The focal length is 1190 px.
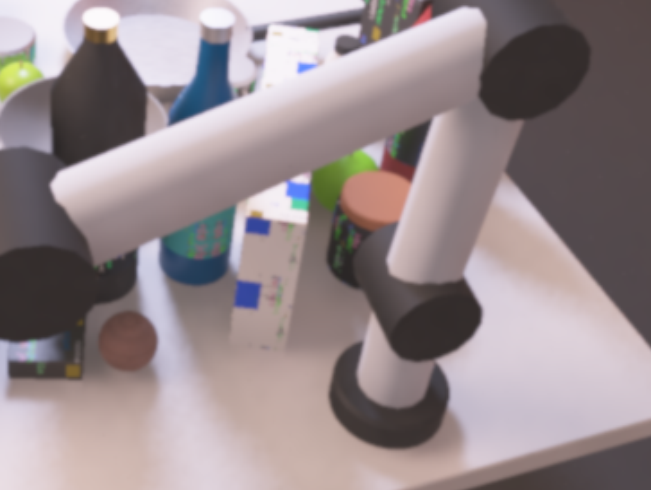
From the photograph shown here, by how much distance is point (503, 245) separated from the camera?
1.329m

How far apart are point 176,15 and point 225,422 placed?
2.183ft

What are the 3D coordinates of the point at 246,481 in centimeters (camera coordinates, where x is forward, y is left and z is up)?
(105.5, 7.0, -20.6)

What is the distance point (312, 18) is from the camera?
150.0cm

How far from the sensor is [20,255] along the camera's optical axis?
66.9 centimetres

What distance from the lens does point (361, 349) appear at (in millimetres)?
1140

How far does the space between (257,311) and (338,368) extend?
0.302 ft

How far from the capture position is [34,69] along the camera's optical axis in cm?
135.4

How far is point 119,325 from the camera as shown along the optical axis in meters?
1.089

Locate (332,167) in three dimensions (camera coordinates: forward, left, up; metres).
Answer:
(1.283, -0.008, 0.083)

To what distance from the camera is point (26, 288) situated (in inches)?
27.11

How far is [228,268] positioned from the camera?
1.238 m

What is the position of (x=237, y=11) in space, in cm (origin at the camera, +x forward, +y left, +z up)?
(151.9, 11.2, 30.1)

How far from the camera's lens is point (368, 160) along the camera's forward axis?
1.296 meters
